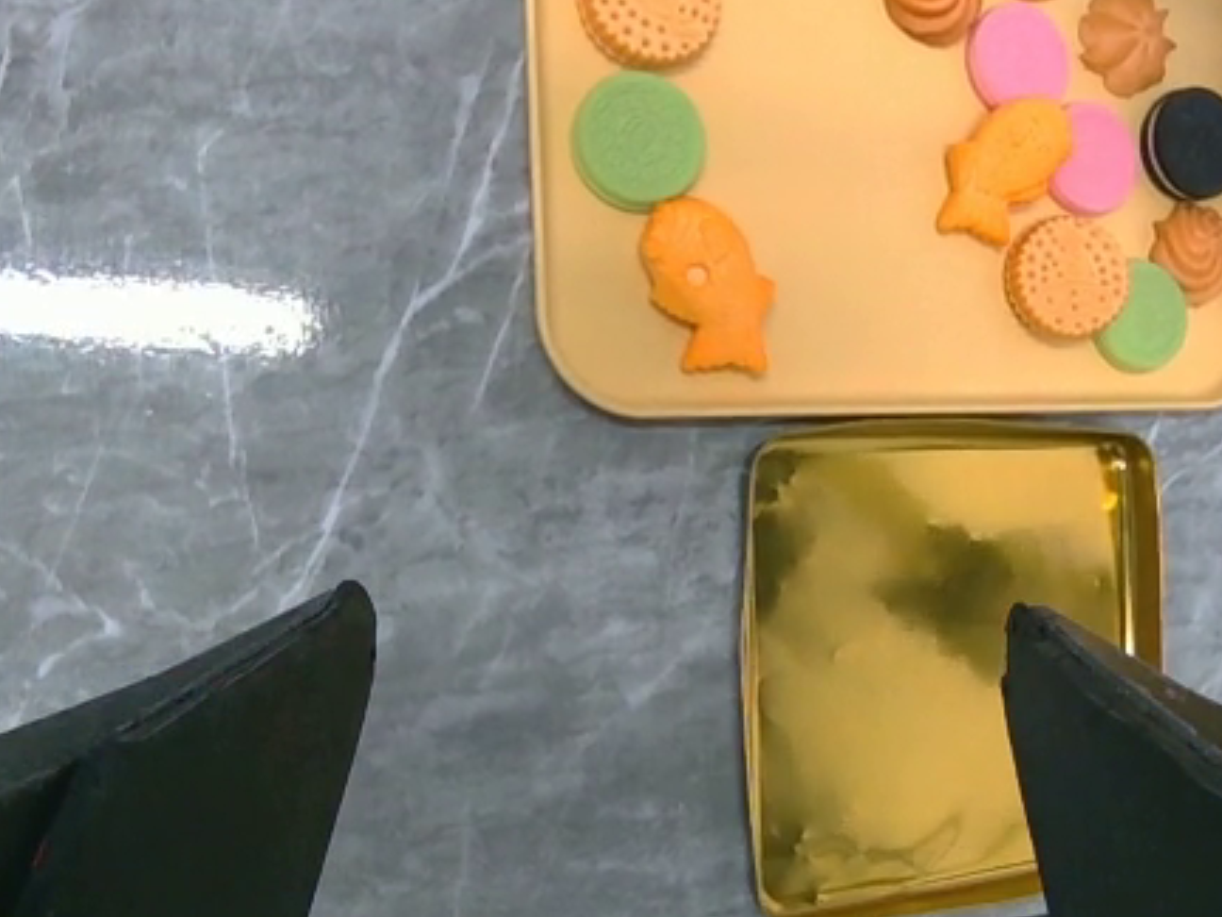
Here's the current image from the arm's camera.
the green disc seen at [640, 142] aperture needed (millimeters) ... 45
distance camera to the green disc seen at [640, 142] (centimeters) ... 36.4
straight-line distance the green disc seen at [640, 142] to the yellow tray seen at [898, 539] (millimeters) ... 166
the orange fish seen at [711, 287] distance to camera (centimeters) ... 36.6
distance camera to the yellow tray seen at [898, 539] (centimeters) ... 40.7
